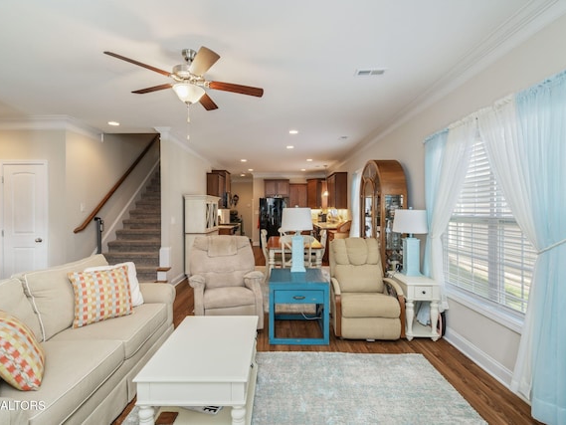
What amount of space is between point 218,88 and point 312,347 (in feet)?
8.48

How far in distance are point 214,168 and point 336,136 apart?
4.48 metres

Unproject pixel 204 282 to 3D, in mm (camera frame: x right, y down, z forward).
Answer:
(-887, 783, 3198)

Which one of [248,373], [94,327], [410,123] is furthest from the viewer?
[410,123]

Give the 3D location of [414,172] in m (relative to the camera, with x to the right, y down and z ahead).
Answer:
(1.71, -0.52, 3.81)

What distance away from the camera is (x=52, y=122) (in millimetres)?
4174

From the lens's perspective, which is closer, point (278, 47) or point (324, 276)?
point (278, 47)

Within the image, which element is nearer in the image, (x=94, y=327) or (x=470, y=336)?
(x=94, y=327)

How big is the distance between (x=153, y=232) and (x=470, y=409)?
554cm

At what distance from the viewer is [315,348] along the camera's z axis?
2.88m

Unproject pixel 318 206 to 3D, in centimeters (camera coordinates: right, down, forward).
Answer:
(114, -19, 927)

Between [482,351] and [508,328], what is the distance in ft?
1.36

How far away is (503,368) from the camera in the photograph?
2.33 metres

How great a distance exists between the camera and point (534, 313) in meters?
1.95

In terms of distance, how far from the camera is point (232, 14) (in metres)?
1.91

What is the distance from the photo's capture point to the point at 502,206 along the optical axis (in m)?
2.44

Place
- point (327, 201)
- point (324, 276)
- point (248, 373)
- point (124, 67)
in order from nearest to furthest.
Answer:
point (248, 373)
point (124, 67)
point (324, 276)
point (327, 201)

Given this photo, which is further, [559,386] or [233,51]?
[233,51]

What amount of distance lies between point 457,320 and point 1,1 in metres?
4.46

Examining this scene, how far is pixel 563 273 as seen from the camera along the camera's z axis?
1.77m

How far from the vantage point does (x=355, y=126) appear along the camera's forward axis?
15.4ft

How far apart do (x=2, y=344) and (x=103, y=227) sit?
4423 millimetres

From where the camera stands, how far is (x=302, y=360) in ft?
8.61
